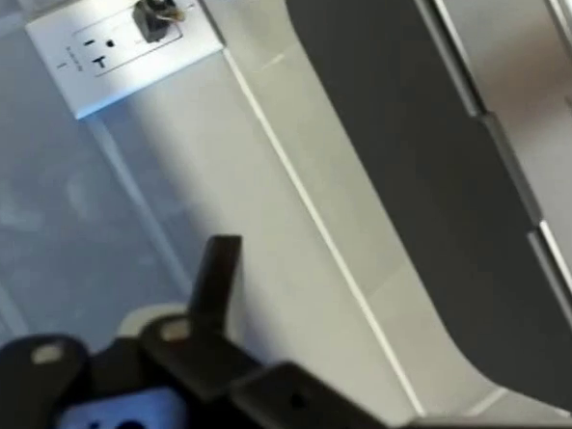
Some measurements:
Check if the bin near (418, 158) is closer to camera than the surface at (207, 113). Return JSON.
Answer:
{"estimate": true}
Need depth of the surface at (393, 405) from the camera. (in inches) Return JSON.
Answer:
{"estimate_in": 21.0}
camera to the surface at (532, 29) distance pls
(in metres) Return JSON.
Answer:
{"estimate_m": 0.268}
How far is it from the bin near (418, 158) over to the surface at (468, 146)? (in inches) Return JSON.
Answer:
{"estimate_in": 1.6}
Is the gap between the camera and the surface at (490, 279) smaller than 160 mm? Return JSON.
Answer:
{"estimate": false}
